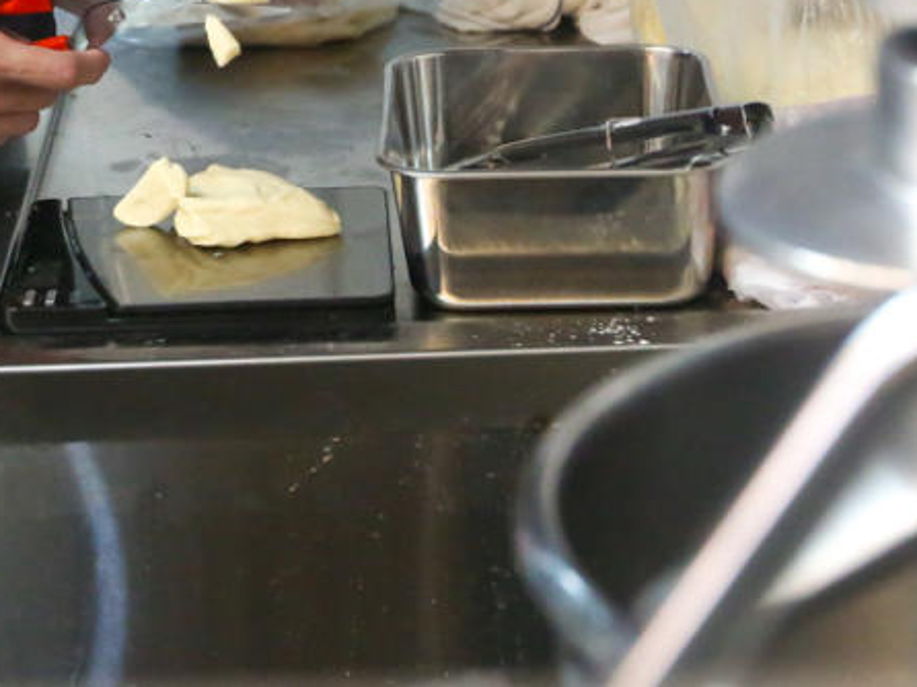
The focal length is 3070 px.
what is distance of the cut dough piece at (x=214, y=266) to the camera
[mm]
Approx. 1909 millimetres
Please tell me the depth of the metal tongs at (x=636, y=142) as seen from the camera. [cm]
Approx. 201.3 centimetres
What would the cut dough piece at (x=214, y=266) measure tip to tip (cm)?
Approx. 12.8 centimetres
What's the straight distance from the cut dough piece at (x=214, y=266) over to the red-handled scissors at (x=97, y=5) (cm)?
Approx. 23.7 centimetres
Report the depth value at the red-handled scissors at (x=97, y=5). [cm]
Approx. 206.0 centimetres
